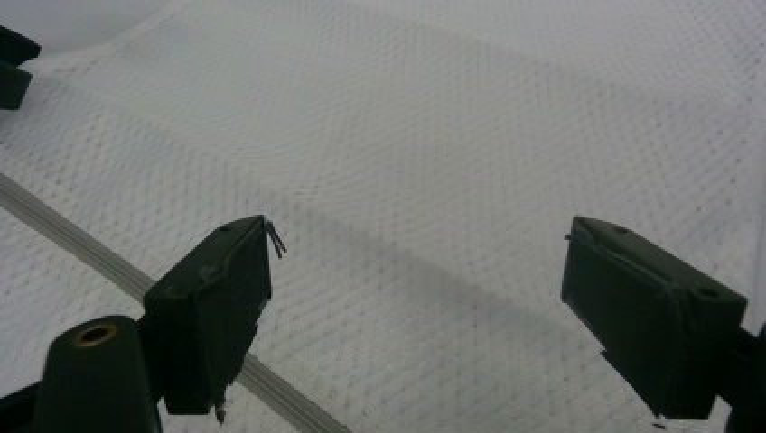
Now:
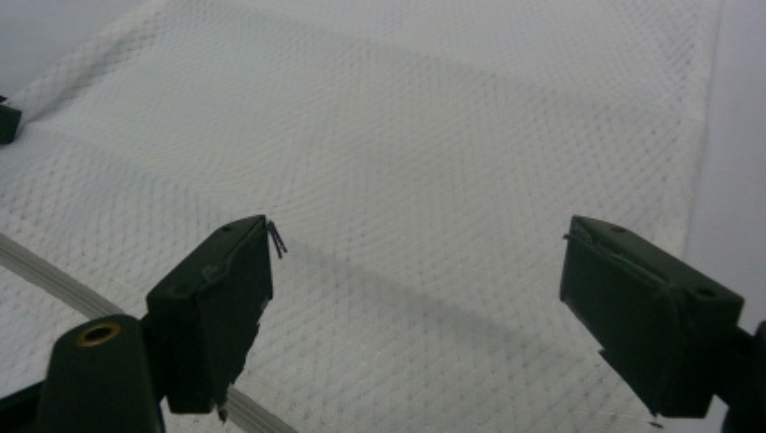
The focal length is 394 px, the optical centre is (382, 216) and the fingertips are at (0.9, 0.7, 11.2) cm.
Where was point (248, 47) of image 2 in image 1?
[289, 24]
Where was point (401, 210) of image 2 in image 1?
[448, 197]
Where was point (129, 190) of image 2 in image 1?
[166, 160]
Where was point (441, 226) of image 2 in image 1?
[490, 216]
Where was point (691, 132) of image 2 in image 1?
[762, 134]
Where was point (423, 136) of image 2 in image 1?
[471, 123]
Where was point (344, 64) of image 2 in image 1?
[388, 45]
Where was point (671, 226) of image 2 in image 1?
[740, 231]
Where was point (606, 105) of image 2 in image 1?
[668, 101]
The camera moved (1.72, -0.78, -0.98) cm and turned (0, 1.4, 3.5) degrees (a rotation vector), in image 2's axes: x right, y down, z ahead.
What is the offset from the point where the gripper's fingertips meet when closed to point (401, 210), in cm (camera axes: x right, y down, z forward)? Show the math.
Match in image 1: (448, 197)
Lens distortion: small
Corrected for the turn = (448, 197) rotated by (0, -1.4, -3.5) degrees = (437, 193)
Shift in x = 437 - 401 = 36 px
Pixels from centre = 437 - 382 = 55 px
Depth = (focal length × move right - pixels from centre × move ahead) / shift = (394 × 1.72 - 55 × (-0.98)) / 36 = (677.68 - (-53.9)) / 36 = 731.58 / 36 = 20.3 cm
Right of the camera = (x - centre x) × depth / focal length = (401 - 382) × 20.3 / 394 = 1.0 cm
Down from the camera = (y - centre y) × depth / focal length = (210 - 216) × 20.3 / 394 = -0.3 cm
From the fingertips = (right, down, depth) - fingertips = (1.0, -0.3, 20.3) - (0.9, 0.7, 11.2) = (0.1, -1.0, 9.1) cm
Between the fingers? no
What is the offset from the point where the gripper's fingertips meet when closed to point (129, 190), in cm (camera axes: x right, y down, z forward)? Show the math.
Match in image 1: (166, 160)
Lens distortion: small
Corrected for the turn = (166, 160) rotated by (0, -1.4, -3.5) degrees = (150, 173)
Shift in x = 150 - 129 = 21 px
Pixels from centre = 150 - 382 = -232 px
Depth = (focal length × move right - pixels from centre × move ahead) / shift = (394 × 1.72 - (-232) × (-0.98)) / 21 = (677.68 - 227.36) / 21 = 450.32 / 21 = 21.4 cm
Right of the camera = (x - centre x) × depth / focal length = (129 - 382) × 21.4 / 394 = -13.7 cm
Down from the camera = (y - centre y) × depth / focal length = (190 - 216) × 21.4 / 394 = -1.4 cm
From the fingertips = (right, down, depth) - fingertips = (-13.7, -1.4, 21.4) - (0.9, 0.7, 11.2) = (-14.6, -2.1, 10.2) cm
Between the fingers? no
